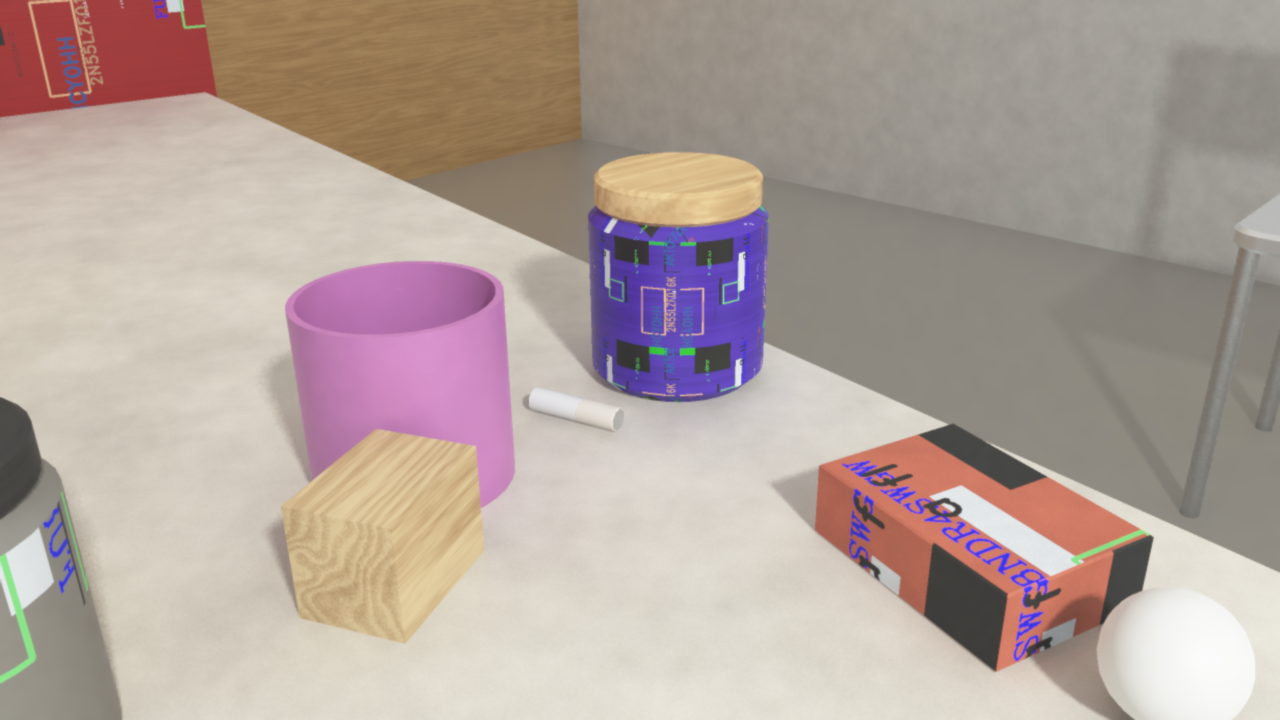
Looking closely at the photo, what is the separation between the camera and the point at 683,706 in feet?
1.051

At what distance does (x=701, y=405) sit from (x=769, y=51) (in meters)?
3.071

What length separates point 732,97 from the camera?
3.540 m

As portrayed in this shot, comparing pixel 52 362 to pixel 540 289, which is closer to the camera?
pixel 52 362

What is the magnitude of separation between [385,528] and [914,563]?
168 mm

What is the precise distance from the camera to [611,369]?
1.653ft

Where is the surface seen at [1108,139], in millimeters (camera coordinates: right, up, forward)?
(1184, 557, 2766)

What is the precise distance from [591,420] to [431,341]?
11.2 cm

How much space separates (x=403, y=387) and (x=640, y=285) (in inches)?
5.13

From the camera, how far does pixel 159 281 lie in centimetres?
65.6

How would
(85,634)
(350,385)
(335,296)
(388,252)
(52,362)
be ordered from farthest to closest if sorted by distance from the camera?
(388,252) > (52,362) > (335,296) > (350,385) > (85,634)

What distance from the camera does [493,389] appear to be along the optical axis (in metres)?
0.411

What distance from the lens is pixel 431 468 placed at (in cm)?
36.3

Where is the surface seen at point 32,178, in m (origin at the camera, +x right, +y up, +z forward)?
(-0.488, 0.146, 0.880)

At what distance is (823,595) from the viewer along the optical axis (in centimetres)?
36.8

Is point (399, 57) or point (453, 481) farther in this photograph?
point (399, 57)

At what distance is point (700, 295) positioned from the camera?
475 mm
